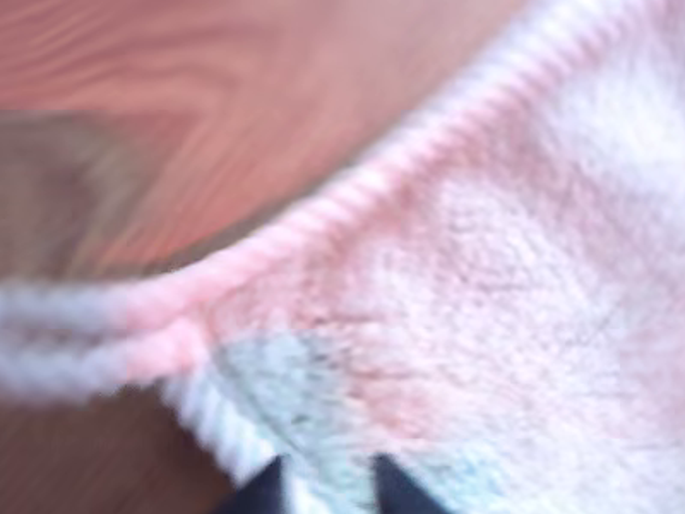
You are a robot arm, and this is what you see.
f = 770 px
the point at 256,117 depth value: 199mm
the point at 26,221 z distance from camera: 177mm
direct distance the point at 26,221–the point at 2,312: 22mm
Euclidean the point at 327,122–the point at 86,93: 60mm
